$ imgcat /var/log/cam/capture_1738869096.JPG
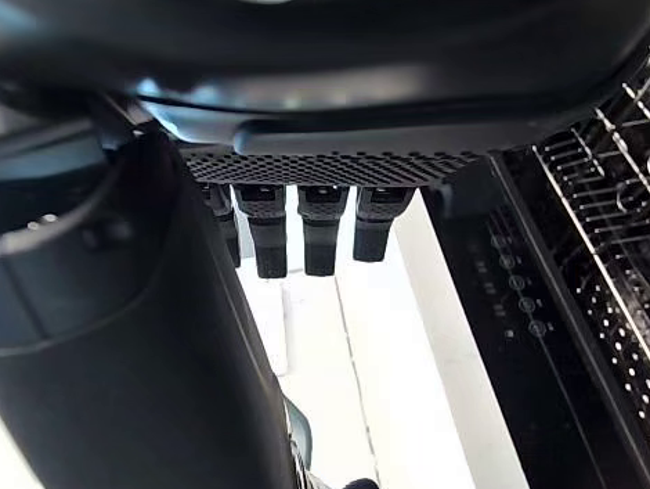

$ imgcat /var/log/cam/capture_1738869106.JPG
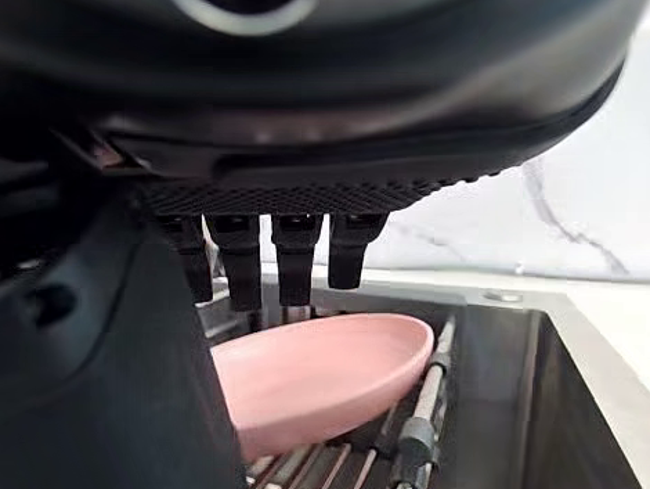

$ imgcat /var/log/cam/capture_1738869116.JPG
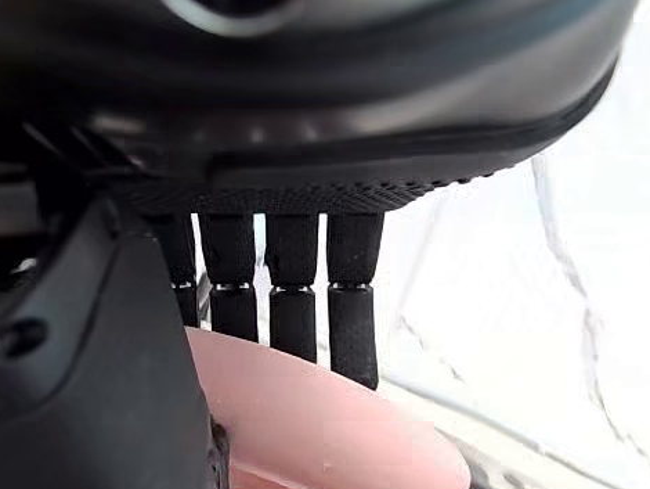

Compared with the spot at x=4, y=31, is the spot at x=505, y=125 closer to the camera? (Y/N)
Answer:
N.
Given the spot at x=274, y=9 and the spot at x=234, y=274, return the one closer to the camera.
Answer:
spot at x=274, y=9
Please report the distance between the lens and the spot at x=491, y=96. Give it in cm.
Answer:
6.0
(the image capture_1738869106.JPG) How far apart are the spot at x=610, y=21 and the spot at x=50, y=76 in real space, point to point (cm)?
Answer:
7.0
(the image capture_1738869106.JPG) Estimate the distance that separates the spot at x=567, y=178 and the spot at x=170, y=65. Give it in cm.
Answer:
47.2
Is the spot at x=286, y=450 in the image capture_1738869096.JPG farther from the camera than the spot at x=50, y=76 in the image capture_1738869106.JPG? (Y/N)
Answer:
Y.
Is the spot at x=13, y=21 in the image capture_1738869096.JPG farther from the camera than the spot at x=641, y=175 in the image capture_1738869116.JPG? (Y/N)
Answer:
N.
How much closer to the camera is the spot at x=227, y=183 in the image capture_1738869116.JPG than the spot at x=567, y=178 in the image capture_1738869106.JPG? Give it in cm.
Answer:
37.5
